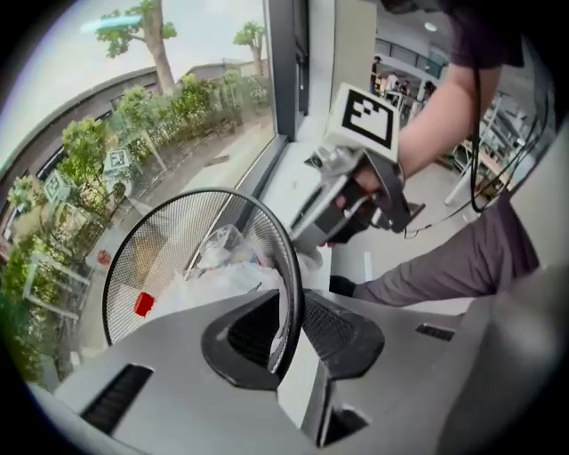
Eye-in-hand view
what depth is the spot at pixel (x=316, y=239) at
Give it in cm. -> Approximately 12.0 centimetres.
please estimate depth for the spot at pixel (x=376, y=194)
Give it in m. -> Approximately 0.115 metres.
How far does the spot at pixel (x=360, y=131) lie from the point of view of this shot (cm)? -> Approximately 8.6 centimetres.
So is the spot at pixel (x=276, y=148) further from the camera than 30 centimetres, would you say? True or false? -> True.
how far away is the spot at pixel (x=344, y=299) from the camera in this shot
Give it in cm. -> Approximately 8.6 centimetres.
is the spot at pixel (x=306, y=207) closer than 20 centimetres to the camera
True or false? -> True.
